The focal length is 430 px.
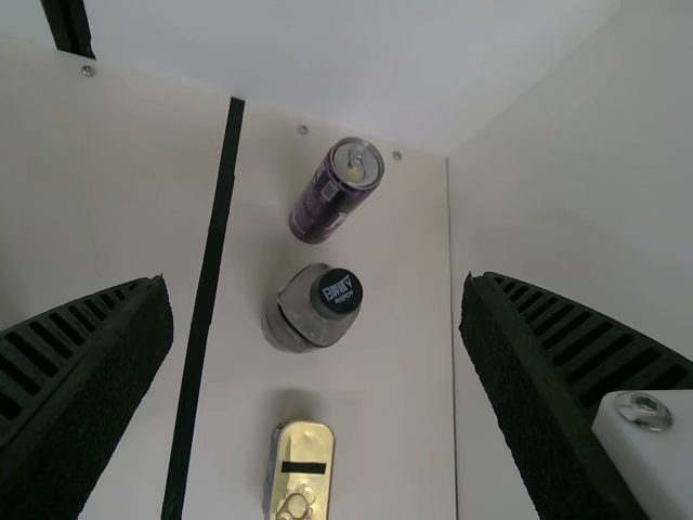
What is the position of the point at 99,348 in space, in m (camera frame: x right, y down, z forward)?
(-0.049, 0.017, 0.082)

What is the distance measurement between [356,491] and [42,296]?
0.37 m

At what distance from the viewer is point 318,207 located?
0.44 m

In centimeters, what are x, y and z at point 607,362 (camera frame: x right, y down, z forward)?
(4.7, 1.8, 7.5)

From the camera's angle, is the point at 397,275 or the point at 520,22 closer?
the point at 520,22

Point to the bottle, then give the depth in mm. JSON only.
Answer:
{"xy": [309, 309], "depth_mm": 350}

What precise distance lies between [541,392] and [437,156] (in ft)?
1.99

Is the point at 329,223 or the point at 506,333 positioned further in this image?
the point at 329,223

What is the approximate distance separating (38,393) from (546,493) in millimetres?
86

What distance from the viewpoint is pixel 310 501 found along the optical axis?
39.1cm

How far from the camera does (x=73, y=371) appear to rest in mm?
76

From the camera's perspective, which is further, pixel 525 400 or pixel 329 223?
pixel 329 223

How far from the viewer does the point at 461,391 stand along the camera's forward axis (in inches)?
20.55

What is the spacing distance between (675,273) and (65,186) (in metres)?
0.56

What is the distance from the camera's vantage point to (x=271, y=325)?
0.41 meters

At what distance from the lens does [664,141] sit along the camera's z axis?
0.34m

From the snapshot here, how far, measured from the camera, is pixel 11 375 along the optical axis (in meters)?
0.07

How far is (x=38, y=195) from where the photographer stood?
1.397 ft
